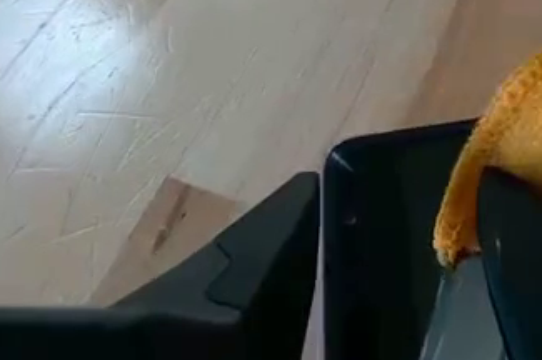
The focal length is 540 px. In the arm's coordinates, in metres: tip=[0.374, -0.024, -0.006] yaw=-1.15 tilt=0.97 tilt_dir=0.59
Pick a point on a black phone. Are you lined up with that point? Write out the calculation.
Black phone: at (384, 250)
Where the gripper would land if it went straight down: (400, 210)
Gap right in the image ≈ -0.004 m
Gap up in the image ≈ -0.008 m
Image right, in the arm's axes = (cos(yaw), sin(yaw)) = (cos(-1.15), sin(-1.15)) = (0.408, -0.913)
Image up, in the arm's axes = (-sin(yaw), cos(yaw)) = (0.913, 0.408)
Move = gap right * image right + gap up * image up = -0.004 * (0.408, -0.913) + (-0.008) * (0.913, 0.408) = (-0.009, 0.000) m
Target = tip + move = (0.374, -0.024) + (-0.009, 0.000) = (0.365, -0.024) m
Length of the move = sqrt((-0.009)^2 + 0.000^2) = 0.009 m
Lined up (within 0.02 m)? 0.009 < 0.02, so yes
